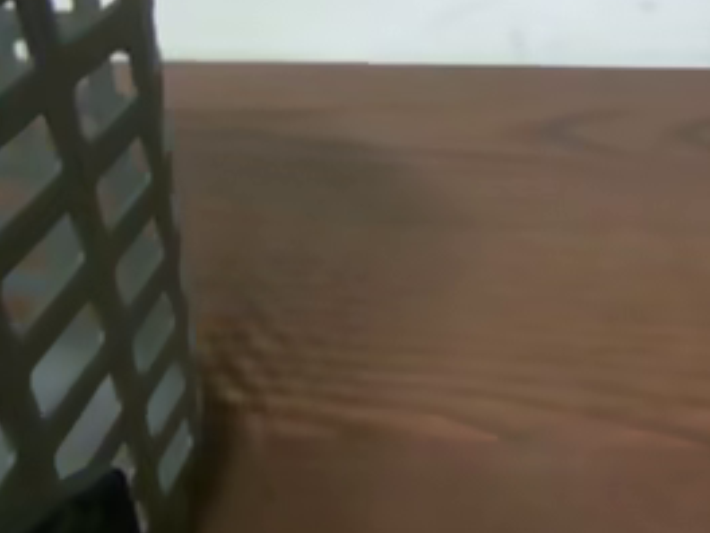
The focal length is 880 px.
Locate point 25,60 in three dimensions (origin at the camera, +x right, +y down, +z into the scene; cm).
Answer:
(-6.1, -4.0, 18.1)

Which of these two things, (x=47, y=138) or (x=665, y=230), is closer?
(x=47, y=138)

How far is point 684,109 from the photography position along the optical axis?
1.651 feet

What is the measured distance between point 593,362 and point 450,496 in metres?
0.084

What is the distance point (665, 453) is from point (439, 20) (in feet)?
1.194

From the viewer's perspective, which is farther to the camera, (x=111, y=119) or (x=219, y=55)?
(x=219, y=55)

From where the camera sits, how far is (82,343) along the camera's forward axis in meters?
0.219

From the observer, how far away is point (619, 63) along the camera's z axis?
562 millimetres

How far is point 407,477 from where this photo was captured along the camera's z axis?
309 mm

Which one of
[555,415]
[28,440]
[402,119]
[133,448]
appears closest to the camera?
[28,440]

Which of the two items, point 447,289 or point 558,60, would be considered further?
point 558,60

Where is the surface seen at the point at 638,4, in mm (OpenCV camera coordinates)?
(182, -170, 536)

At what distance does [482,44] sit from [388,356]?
0.295 meters

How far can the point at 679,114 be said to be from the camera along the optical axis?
19.72 inches

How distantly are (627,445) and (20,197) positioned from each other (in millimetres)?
216

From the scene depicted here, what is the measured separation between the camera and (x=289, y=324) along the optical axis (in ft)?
1.260

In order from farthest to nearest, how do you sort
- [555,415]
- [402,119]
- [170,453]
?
[402,119]
[555,415]
[170,453]

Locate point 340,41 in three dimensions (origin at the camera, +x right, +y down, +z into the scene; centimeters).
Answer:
(-0.8, -15.3, 60.2)

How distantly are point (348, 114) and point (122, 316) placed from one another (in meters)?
0.338

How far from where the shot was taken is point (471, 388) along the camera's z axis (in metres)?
0.339

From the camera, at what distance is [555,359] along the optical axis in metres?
0.346

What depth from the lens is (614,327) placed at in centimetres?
35.7

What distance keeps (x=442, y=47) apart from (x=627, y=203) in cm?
21.1
